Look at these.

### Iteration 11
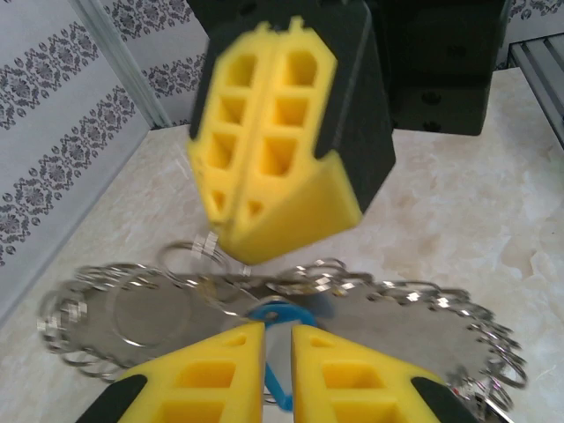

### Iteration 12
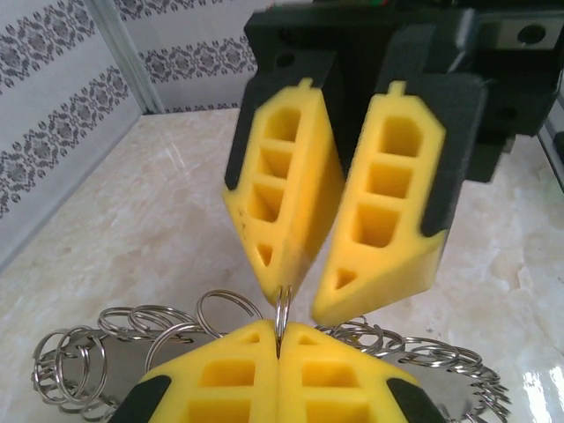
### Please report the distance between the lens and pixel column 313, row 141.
Close to 10.1 cm.

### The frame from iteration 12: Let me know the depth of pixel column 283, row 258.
I'd say 9.7 cm.

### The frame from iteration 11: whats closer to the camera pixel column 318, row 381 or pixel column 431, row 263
Pixel column 318, row 381 sits closer.

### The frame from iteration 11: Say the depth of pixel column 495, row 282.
Looks like 31.1 cm.

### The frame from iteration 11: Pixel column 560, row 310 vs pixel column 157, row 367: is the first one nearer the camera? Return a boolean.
False

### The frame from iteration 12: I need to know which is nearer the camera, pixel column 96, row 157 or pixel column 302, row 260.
Should be pixel column 302, row 260.

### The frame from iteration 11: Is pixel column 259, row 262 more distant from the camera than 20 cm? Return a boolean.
False

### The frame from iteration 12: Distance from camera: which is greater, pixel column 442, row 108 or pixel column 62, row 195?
I'd go with pixel column 62, row 195.

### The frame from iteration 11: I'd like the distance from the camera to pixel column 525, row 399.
Estimated at 24.7 cm.

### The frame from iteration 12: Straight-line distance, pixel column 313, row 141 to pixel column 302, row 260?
My estimate is 3.8 cm.

